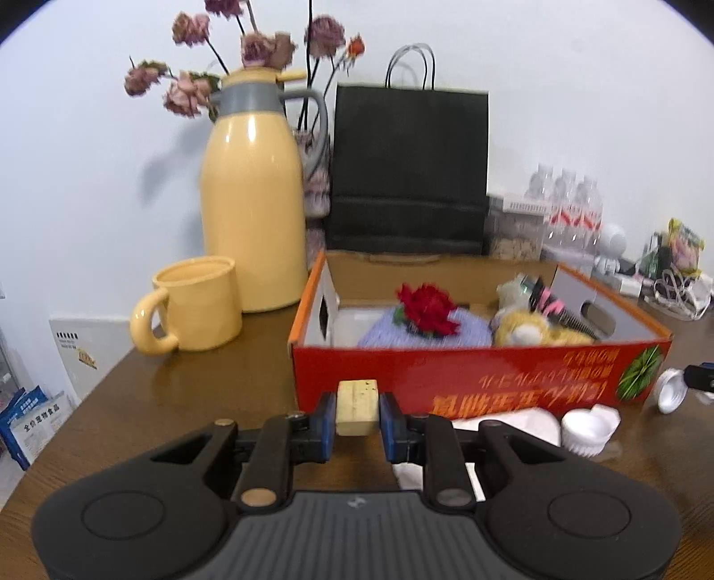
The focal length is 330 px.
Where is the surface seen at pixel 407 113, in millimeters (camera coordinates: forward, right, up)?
(456, 80, 337)

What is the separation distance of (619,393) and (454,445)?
0.806ft

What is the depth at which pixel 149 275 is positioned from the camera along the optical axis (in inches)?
27.16

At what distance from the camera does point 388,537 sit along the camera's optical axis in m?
0.049

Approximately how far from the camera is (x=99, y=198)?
60.3 cm

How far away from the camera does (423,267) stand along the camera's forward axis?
0.404m

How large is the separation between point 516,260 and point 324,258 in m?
0.250

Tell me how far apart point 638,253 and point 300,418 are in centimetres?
94.5

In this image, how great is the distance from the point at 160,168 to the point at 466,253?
662 millimetres

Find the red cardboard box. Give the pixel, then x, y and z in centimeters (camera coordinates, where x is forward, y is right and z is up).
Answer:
(468, 374), at (19.9, 7.0, -3.3)

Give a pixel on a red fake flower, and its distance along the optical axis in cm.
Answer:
[427, 308], 26.4 cm

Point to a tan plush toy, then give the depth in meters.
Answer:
(536, 329), 0.247 meters

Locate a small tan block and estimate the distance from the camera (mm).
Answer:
[356, 407], 141 mm

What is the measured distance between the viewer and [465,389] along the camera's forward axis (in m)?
0.204

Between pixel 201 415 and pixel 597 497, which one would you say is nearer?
pixel 597 497

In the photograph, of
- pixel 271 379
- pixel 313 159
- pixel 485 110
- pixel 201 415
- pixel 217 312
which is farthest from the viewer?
pixel 485 110

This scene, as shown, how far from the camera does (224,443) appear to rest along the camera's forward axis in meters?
0.083

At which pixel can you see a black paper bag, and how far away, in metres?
(408,165), 0.490 metres

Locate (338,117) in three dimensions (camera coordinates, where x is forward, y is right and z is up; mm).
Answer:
(463, -32, 331)

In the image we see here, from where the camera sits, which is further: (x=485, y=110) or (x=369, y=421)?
(x=485, y=110)

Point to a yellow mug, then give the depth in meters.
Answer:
[196,307], 0.304 meters

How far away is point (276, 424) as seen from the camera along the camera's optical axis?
0.318ft

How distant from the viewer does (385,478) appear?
7.42 inches
